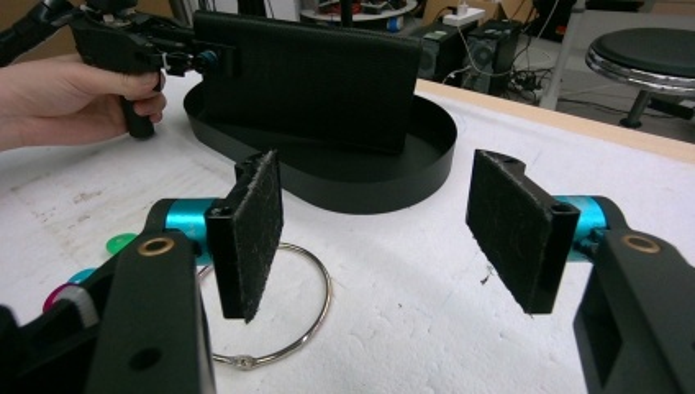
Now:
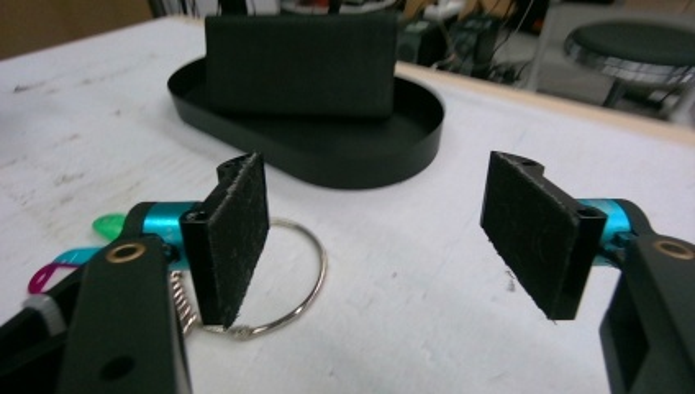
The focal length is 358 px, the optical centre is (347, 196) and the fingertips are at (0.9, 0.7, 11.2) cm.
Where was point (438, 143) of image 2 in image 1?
[449, 165]
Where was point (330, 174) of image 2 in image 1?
[338, 197]
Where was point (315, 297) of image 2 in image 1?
[319, 326]
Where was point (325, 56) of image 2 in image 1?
[342, 73]
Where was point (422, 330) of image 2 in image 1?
[425, 368]
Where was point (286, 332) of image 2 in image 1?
[288, 363]
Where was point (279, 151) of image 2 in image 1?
[289, 172]
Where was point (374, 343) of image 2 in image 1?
[376, 378]
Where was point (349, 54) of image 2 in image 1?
[365, 73]
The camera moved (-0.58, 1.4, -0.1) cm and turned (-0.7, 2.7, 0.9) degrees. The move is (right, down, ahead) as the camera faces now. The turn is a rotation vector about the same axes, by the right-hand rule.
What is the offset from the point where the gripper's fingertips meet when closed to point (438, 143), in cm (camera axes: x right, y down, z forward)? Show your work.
Same point in image 1: (449, 165)
Lens distortion: small
Corrected for the turn = (449, 165) rotated by (0.7, -2.7, -0.9) degrees = (431, 160)
Shift in y = 160 - 143 = 17 px
Pixels from centre = 160 - 196 = -36 px
Depth = (focal length × move down - pixels from centre × move ahead) / shift = (358 × 1.4 - (-36) × (-0.1)) / 17 = (501.2 - 3.6) / 17 = 497.6 / 17 = 29.3 cm
Right of the camera = (x - centre x) × depth / focal length = (438 - 347) × 29.3 / 358 = 7.4 cm
Down from the camera = (y - centre y) × depth / focal length = (143 - 196) × 29.3 / 358 = -4.3 cm
From the fingertips = (right, down, depth) - fingertips = (7.4, -4.3, 29.3) - (0.9, 0.7, 11.2) = (6.5, -5.0, 18.1) cm
Is that point where the fingertips would close? no
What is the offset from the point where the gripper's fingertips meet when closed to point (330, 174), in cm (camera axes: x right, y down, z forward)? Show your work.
Same point in image 1: (338, 197)
Lens distortion: small
Corrected for the turn = (338, 197) rotated by (0.7, -2.7, -0.9) degrees = (321, 193)
Shift in y = 193 - 174 = 19 px
Pixels from centre = 193 - 196 = -3 px
Depth = (focal length × move down - pixels from centre × move ahead) / shift = (358 × 1.4 - (-3) × (-0.1)) / 19 = (501.2 - 0.3) / 19 = 500.9 / 19 = 26.4 cm
Right of the camera = (x - centre x) × depth / focal length = (330 - 347) × 26.4 / 358 = -1.3 cm
Down from the camera = (y - centre y) × depth / focal length = (174 - 196) × 26.4 / 358 = -1.6 cm
From the fingertips = (right, down, depth) - fingertips = (-1.3, -1.6, 26.4) - (0.9, 0.7, 11.2) = (-2.2, -2.3, 15.2) cm
Is that point where the fingertips would close? no
